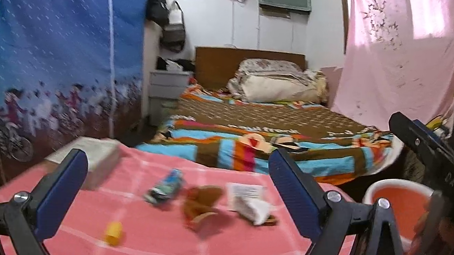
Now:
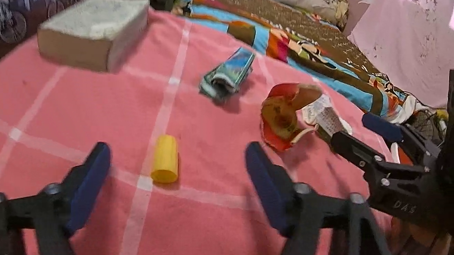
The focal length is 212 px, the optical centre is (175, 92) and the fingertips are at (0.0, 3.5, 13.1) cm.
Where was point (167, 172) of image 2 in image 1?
[113, 237]
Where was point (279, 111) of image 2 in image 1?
[191, 206]
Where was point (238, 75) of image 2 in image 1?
[169, 188]
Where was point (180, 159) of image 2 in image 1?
[125, 234]
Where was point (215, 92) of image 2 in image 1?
[154, 200]
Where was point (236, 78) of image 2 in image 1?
[168, 190]
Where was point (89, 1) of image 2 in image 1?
[77, 143]
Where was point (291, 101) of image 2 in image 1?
[196, 198]
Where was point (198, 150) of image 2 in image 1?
[137, 231]
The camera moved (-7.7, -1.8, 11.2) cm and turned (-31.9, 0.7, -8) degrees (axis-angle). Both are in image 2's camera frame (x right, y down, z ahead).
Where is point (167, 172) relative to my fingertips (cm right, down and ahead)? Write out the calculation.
Same point in image 1: (113, 237)
Lens distortion: too large to triangulate
Depth by eye ~ 11.2 cm
Right of the camera ~ -0.5 cm
Down from the camera ~ 4.5 cm
Offset = (right, down, depth) - fingertips = (-0.5, 4.5, 11.2) - (0.0, 3.5, 13.1) = (-0.5, 1.0, -1.9) cm
Would the fingertips close on that exact spot? yes
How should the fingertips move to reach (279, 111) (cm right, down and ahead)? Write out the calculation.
Same point in image 1: (191, 206)
Lens distortion: too large to triangulate
Depth by eye ~ 15.5 cm
Right of the camera ~ 8.3 cm
Down from the camera ~ 1.6 cm
Offset = (right, down, depth) - fingertips = (8.3, 1.6, 15.5) - (0.0, 3.5, 13.1) = (8.3, -1.9, 2.4) cm
Would the fingertips close on that exact spot? no
